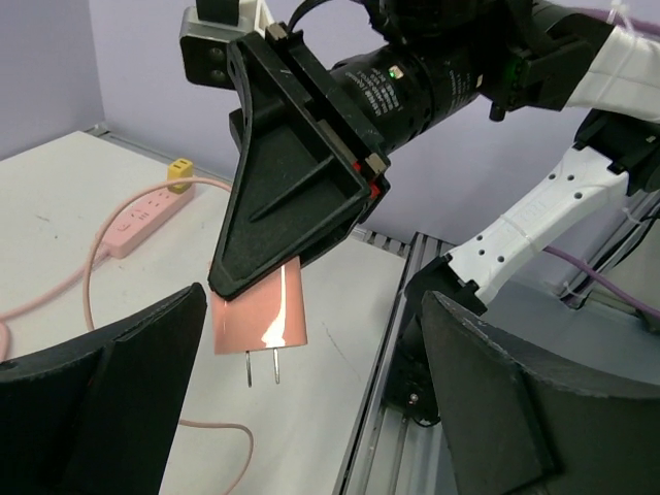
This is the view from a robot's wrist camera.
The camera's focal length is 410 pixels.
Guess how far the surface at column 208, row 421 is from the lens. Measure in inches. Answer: Approximately 16.8 inches.
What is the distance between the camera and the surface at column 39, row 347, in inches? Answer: 17.5 inches.
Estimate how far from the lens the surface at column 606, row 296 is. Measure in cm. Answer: Somewhere near 73.6 centimeters.
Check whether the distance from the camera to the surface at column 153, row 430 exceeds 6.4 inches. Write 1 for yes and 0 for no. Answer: 0
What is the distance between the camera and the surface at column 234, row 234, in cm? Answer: Somewhere near 17.4 centimeters.
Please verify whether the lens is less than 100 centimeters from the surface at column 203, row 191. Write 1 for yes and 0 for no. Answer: 1
